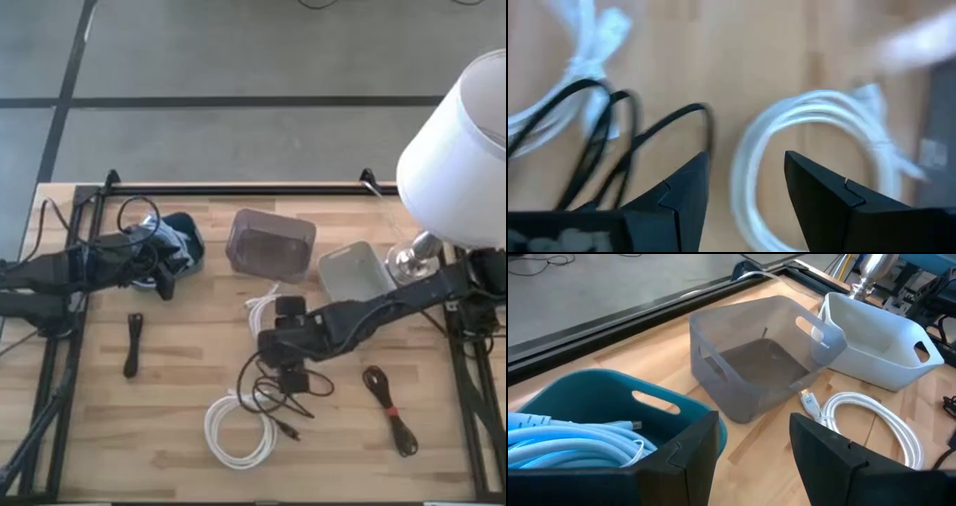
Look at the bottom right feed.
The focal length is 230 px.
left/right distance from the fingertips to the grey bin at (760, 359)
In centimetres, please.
right by 3.4 centimetres

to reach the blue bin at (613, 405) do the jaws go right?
no

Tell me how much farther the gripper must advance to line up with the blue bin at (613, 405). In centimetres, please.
approximately 9.8 centimetres

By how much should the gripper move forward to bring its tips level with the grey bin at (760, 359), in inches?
approximately 10.9 inches

